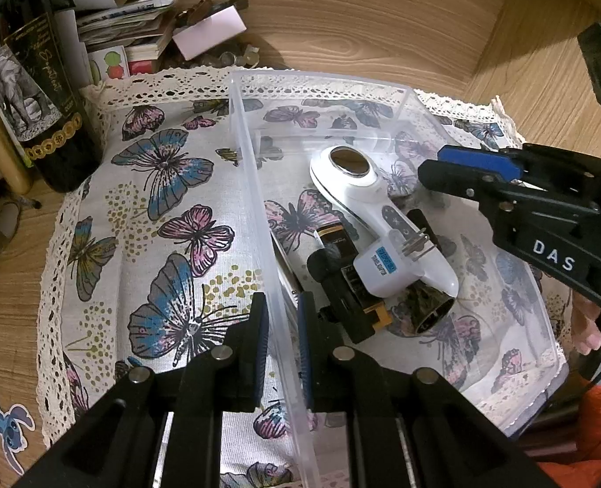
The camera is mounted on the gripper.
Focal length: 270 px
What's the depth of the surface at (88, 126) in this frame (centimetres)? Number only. 16.9
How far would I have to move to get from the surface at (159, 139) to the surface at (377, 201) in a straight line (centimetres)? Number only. 19.2
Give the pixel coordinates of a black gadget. (347, 296)
